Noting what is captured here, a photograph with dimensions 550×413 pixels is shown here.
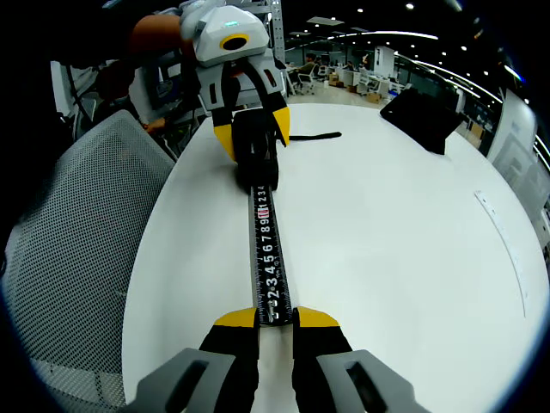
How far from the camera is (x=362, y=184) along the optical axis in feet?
0.71

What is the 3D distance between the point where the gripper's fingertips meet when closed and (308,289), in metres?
0.03

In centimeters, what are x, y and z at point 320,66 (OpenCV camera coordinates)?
(114.8, -397.7, 346.5)

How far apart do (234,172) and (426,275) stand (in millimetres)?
271

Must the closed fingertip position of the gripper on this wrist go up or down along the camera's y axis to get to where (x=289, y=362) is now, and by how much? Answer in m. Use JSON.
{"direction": "down", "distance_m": 0.042}

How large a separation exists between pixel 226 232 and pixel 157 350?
0.453 ft

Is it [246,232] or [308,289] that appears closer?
[308,289]

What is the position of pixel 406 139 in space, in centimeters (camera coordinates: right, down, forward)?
(29.5, -17.8, 30.9)

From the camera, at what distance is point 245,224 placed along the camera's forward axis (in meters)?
0.19

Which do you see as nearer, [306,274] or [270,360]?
[270,360]

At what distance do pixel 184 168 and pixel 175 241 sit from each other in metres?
0.15

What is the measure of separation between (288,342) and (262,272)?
59mm

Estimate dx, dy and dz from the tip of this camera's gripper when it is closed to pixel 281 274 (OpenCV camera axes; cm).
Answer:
(-0.1, -1.9, 0.9)

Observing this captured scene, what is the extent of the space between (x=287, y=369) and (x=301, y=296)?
61mm

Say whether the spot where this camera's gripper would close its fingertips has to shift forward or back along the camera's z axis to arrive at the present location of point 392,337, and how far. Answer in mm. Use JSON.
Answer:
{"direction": "back", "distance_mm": 24}

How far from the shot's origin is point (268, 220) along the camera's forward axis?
0.560 feet

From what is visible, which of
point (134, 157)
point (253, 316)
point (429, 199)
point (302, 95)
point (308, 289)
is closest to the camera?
point (253, 316)

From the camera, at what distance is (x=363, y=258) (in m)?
0.15

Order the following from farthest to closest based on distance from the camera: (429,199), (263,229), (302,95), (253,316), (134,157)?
(302,95) → (134,157) → (429,199) → (263,229) → (253,316)

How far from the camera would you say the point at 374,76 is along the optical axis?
2645 mm

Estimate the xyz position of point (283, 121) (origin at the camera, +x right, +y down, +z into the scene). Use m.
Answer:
(0.007, -0.114, 0.195)

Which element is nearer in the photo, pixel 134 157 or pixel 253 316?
pixel 253 316

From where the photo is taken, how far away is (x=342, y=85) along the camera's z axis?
11.406 ft

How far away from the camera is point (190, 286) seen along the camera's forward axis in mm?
142

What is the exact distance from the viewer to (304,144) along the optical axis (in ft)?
0.94

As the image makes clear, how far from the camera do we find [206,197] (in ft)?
0.71

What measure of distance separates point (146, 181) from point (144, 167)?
0.03 m
